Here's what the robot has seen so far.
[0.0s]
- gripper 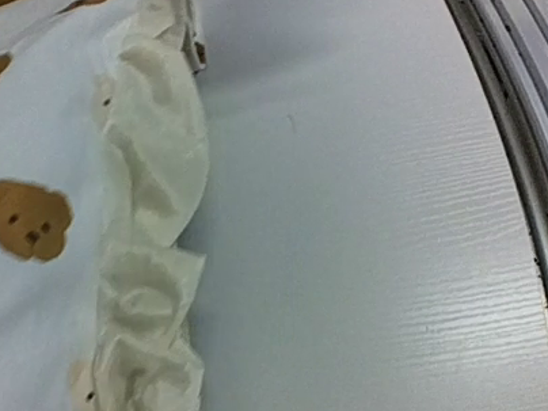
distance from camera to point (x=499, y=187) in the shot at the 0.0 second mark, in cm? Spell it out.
Twenty-nine centimetres.

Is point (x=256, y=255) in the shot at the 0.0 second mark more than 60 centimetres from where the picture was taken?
No.

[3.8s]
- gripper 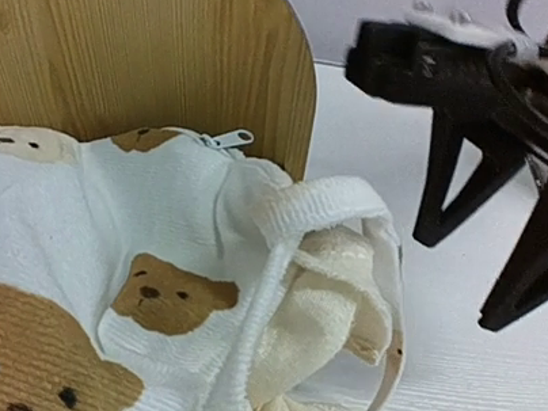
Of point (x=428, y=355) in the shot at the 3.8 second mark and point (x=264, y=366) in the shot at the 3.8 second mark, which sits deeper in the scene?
Point (x=428, y=355) in the shot at the 3.8 second mark.

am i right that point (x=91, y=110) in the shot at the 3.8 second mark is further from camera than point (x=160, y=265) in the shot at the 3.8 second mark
Yes.

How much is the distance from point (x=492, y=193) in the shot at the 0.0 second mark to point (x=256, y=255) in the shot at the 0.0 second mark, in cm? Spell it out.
Seventeen centimetres.

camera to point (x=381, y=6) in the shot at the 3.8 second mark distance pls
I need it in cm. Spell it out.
Forty-eight centimetres.

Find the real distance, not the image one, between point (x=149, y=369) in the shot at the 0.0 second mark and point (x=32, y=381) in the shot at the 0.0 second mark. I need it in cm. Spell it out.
Five centimetres.

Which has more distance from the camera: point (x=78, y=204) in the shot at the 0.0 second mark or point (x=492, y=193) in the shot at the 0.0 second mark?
Point (x=492, y=193) in the shot at the 0.0 second mark.

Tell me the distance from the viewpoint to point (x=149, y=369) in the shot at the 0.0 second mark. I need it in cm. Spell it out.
Eighteen centimetres.

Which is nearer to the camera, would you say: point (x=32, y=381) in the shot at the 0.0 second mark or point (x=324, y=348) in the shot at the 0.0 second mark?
Point (x=32, y=381) in the shot at the 0.0 second mark.

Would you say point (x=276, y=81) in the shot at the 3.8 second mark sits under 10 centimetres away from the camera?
No.

